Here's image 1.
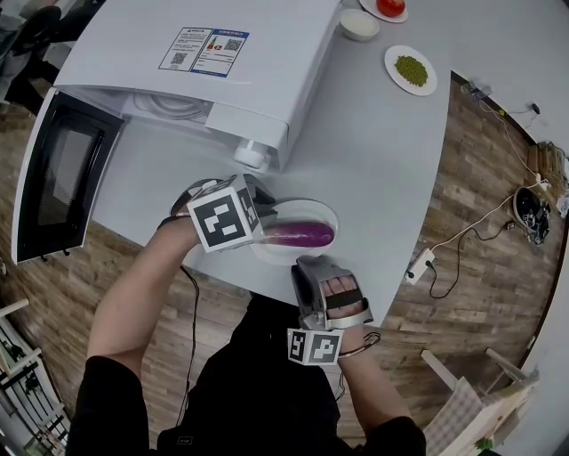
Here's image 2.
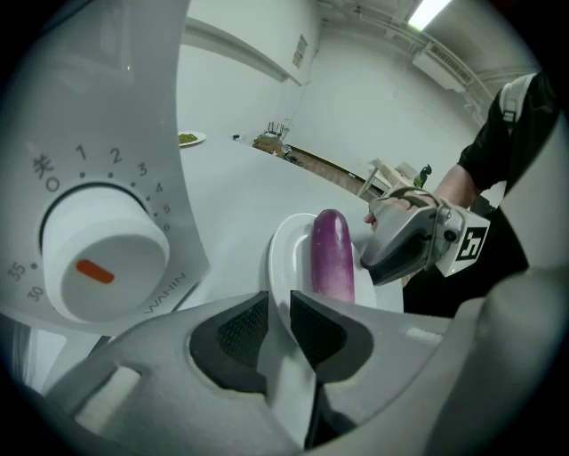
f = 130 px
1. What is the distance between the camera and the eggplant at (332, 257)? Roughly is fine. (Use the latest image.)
approximately 12 centimeters
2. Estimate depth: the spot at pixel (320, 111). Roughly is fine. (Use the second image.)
approximately 227 centimeters
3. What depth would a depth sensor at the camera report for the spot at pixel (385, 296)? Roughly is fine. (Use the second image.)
approximately 15 centimeters
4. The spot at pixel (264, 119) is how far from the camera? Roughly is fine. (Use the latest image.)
approximately 195 centimeters
